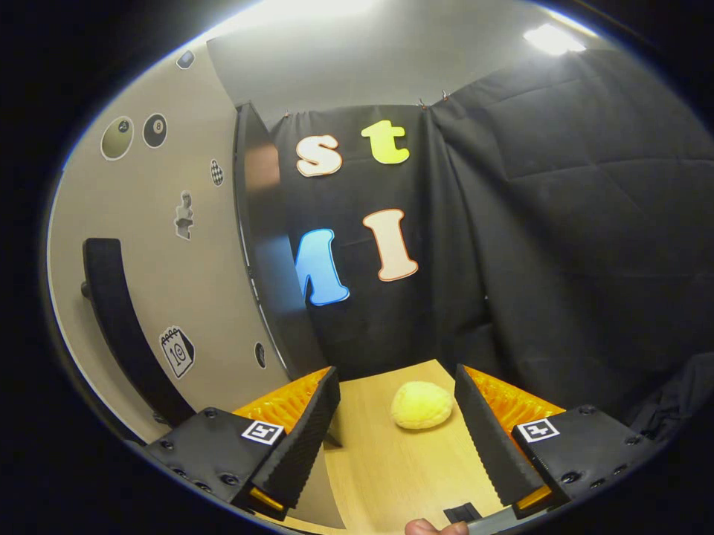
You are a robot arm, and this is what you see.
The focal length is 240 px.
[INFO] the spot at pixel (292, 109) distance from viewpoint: 0.859 m
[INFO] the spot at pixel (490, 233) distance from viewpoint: 0.759 m
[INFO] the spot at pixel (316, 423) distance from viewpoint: 0.091 m
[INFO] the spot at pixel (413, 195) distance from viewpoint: 0.921 m
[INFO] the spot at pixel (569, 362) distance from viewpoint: 0.495 m
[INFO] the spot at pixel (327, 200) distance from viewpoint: 0.879 m
